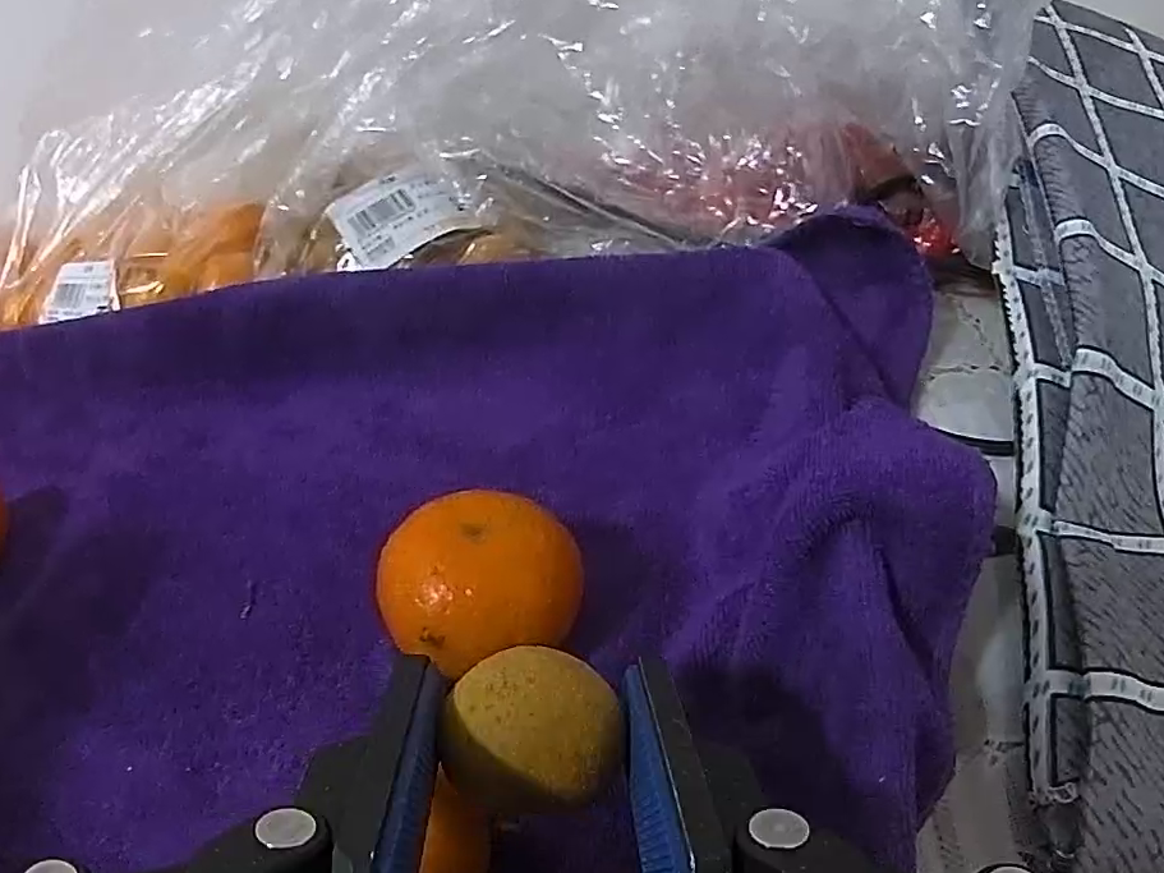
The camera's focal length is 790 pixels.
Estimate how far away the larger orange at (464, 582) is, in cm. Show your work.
Actual size ≈ 4.1 cm
Edges: (380, 610), (577, 546)
Size in the image = √((577 − 380)² + (610 − 546)²) = 207 px
Depth = focal length × actual size / size in the image = 790 × 4.1 / 207 = 15.6 cm
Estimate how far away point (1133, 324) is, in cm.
15.7
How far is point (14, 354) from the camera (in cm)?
26.6
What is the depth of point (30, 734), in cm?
16.6
